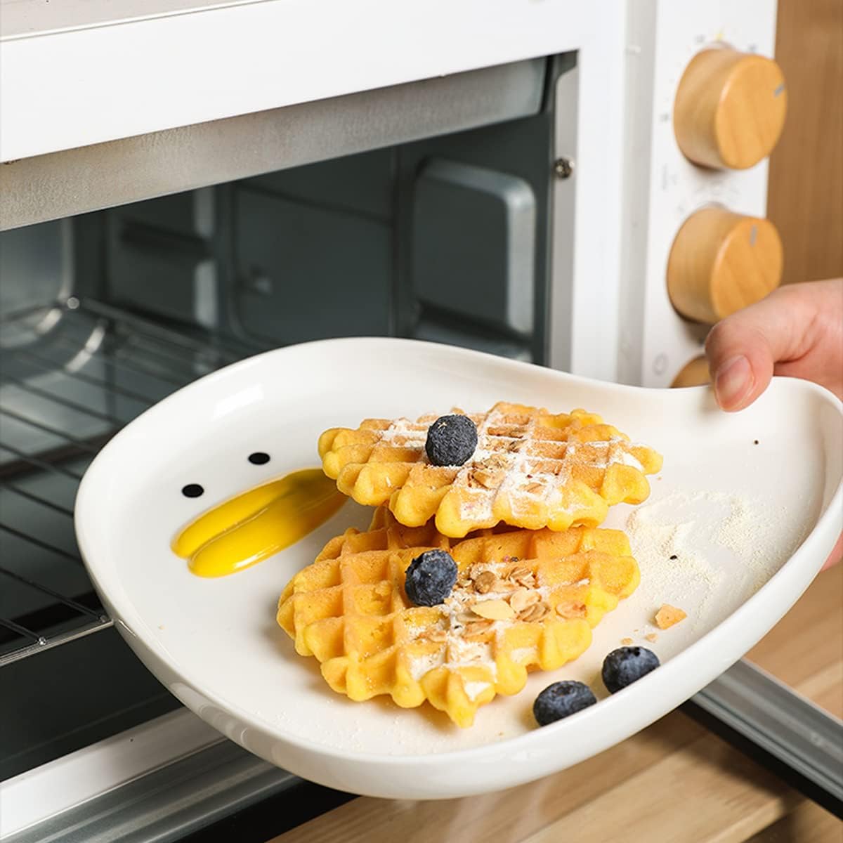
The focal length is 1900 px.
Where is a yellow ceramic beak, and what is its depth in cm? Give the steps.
Location: (258, 523)
Endpoints: (184, 558), (336, 485)
Apparent span = sqrt((336 - 184)**2 + (558 - 485)**2) = 169 px
True span ~ 4.9 cm
Depth = focal length * true span / apparent span = 1900 * 4.9 / 169 = 55.1 cm
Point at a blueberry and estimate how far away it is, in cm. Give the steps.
Location: (561, 701)
Endpoints: (532, 712), (591, 690)
Apparent span = sqrt((591 - 532)**2 + (712 - 690)**2) = 63 px
True span ~ 1.5 cm
Depth = focal length * true span / apparent span = 1900 * 1.5 / 63 = 45.2 cm
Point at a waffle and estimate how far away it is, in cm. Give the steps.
Location: (472, 624)
Endpoints: (287, 631), (636, 586)
Apparent span = sqrt((636 - 287)**2 + (631 - 586)**2) = 352 px
True span ~ 9.0 cm
Depth = focal length * true span / apparent span = 1900 * 9.0 / 352 = 48.6 cm
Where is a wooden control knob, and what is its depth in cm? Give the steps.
Location: (729, 109)
Endpoints: (707, 166), (750, 53)
Apparent span = sqrt((750 - 707)**2 + (166 - 53)**2) = 121 px
True span ~ 4.1 cm
Depth = focal length * true span / apparent span = 1900 * 4.1 / 121 = 64.4 cm
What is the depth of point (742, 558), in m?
0.514
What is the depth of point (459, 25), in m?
0.580
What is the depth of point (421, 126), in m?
0.606
